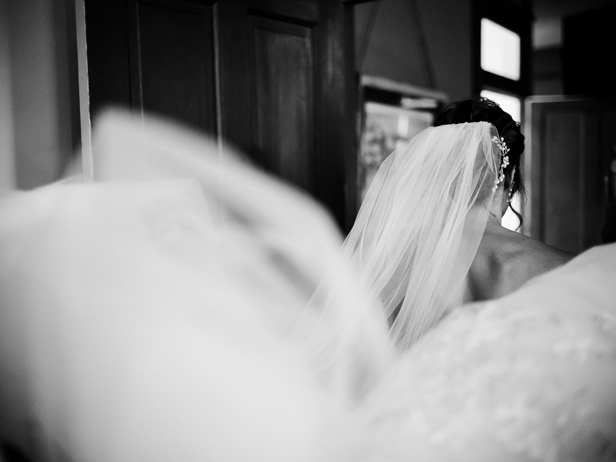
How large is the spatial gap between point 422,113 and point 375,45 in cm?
72

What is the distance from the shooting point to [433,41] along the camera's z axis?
13.8 ft

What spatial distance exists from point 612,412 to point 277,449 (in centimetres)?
57

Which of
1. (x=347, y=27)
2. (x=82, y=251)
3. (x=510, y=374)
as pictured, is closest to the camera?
(x=510, y=374)

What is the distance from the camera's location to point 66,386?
1134mm

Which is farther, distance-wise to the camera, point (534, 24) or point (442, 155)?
point (534, 24)

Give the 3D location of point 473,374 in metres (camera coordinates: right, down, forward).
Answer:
(0.26, 0.23, 0.87)

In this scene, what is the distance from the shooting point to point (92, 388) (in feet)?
3.64

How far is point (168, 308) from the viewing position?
1.19 metres

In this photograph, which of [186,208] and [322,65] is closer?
[186,208]

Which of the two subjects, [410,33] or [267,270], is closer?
[267,270]

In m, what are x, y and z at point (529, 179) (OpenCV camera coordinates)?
(2.64, -0.62, 6.57)

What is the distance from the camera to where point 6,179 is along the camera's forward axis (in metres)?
1.49

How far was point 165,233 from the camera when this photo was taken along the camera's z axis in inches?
59.1

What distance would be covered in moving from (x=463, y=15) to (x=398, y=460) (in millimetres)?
4492

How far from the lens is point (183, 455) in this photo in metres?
1.02

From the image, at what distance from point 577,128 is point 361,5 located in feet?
13.0

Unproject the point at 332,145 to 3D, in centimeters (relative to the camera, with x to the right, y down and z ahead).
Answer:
(11, -39, 248)

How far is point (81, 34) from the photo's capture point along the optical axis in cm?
159

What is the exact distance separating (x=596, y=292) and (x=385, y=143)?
111 inches

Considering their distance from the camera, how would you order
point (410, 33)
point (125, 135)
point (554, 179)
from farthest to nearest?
point (554, 179) → point (410, 33) → point (125, 135)

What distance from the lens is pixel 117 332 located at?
1.12 m

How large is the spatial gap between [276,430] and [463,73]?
166 inches
